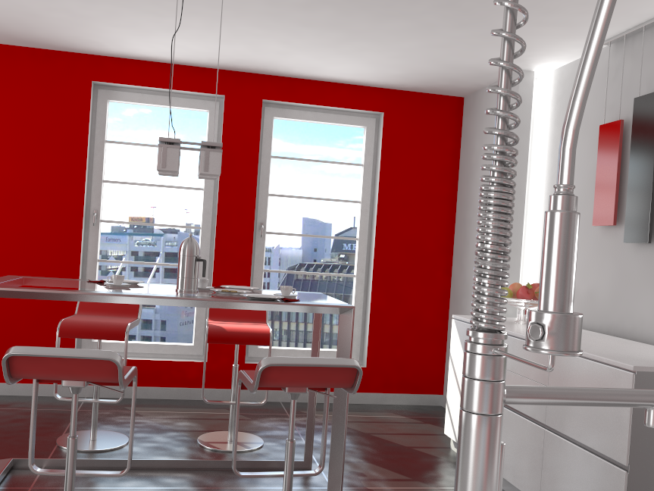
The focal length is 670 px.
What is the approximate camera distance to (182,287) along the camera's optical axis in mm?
3270

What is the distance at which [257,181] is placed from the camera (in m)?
5.46

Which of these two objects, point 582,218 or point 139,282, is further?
point 582,218

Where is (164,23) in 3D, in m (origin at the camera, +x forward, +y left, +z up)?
(4.21, 1.02, 1.40)

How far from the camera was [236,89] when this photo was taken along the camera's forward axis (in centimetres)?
529

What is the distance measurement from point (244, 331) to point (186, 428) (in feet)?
2.97

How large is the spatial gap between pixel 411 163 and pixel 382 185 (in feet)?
1.03

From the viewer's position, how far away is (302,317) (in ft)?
18.2

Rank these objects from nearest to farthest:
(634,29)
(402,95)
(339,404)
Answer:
(339,404) < (634,29) < (402,95)

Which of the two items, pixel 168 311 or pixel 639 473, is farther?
pixel 168 311

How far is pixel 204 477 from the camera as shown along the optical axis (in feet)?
11.6

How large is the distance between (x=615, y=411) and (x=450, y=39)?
2.47 metres

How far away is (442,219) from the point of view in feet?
18.6

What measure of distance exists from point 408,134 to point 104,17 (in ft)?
8.34

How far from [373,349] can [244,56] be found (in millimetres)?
2526

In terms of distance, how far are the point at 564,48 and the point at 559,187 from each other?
4.09 meters

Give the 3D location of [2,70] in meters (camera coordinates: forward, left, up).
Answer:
(4.92, 2.40, 1.29)

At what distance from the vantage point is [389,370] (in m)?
5.58

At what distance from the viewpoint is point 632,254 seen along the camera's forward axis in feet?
12.4

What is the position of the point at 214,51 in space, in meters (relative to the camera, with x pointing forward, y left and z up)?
(4.79, 0.80, 1.38)

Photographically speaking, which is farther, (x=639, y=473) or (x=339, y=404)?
(x=339, y=404)

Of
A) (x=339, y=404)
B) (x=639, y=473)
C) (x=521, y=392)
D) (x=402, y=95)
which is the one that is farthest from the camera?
(x=402, y=95)

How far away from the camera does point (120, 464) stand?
11.7ft
